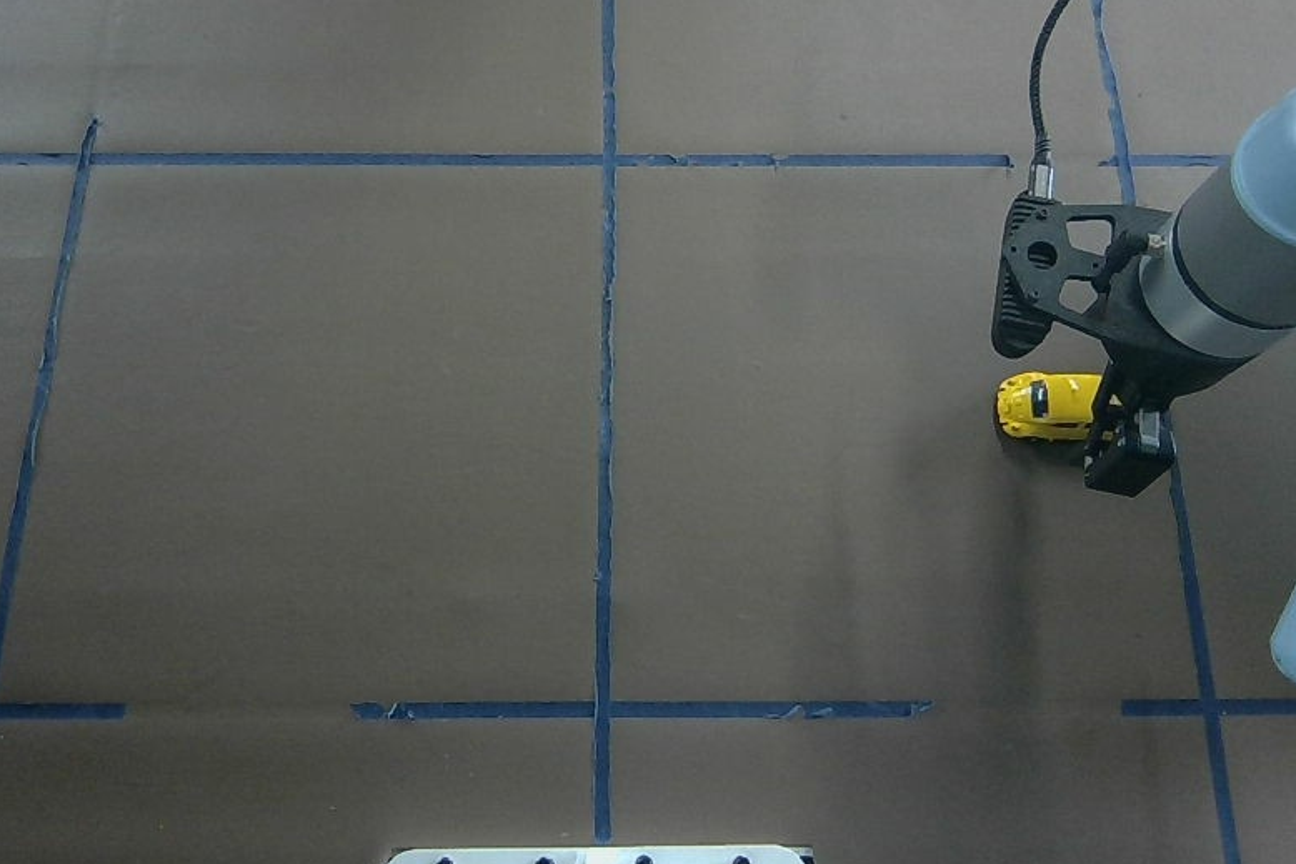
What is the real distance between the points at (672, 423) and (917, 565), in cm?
19.2
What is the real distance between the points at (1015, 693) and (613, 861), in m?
0.280
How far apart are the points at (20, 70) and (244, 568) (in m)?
0.448
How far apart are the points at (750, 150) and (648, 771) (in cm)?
45.2
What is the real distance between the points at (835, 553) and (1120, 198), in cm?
35.7
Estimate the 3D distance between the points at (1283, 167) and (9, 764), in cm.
78.7
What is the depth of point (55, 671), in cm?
76.3
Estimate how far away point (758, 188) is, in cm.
89.2
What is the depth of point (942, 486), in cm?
81.4
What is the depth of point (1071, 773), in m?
0.744
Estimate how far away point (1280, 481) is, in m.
0.816
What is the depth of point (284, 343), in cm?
84.8
